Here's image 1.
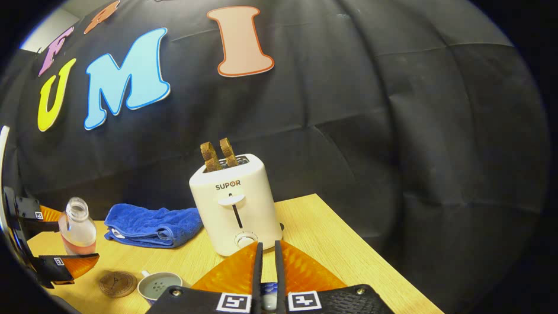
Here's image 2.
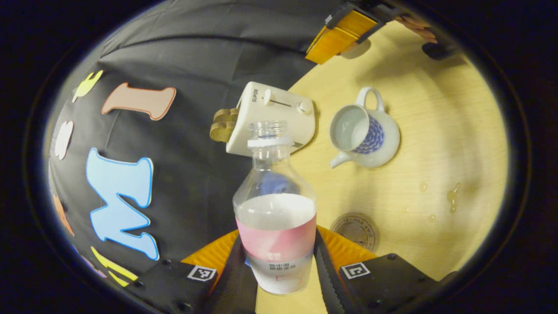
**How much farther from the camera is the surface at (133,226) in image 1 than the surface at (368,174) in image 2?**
5 inches.

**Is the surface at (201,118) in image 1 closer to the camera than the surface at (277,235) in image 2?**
No.

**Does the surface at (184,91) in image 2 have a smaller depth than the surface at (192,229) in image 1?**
No.

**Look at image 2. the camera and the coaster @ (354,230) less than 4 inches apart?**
No.

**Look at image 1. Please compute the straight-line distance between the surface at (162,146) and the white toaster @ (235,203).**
13 inches.

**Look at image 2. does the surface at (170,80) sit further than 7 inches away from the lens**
Yes.

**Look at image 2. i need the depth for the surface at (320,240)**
4 inches.

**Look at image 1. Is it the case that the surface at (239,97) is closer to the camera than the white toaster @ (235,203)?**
No.

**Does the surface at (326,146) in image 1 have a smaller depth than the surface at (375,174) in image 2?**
No.

